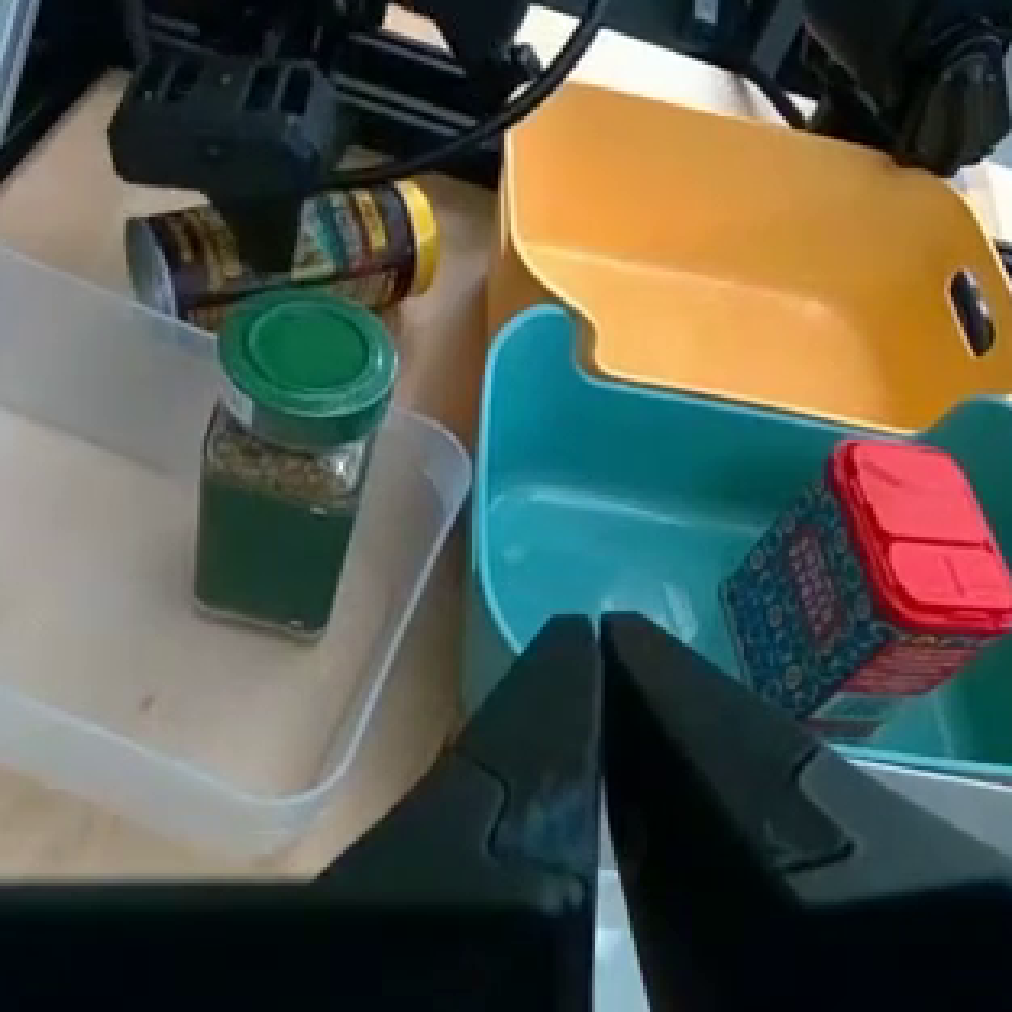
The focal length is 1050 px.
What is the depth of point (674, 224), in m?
0.484
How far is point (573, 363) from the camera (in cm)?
35.5
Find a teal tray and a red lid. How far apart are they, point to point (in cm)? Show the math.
Teal tray: pixel (638, 480), depth ≈ 39.4 cm
Red lid: pixel (942, 577), depth ≈ 29.7 cm
Difference across the image ≈ 7.8 cm
Depth difference = 39.4 - 29.7 = 9.7 cm
Total distance = sqrt(difference across the image^2 + depth difference^2) = sqrt(7.8^2 + 9.7^2) = 12.4 cm
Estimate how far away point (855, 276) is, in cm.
49.2
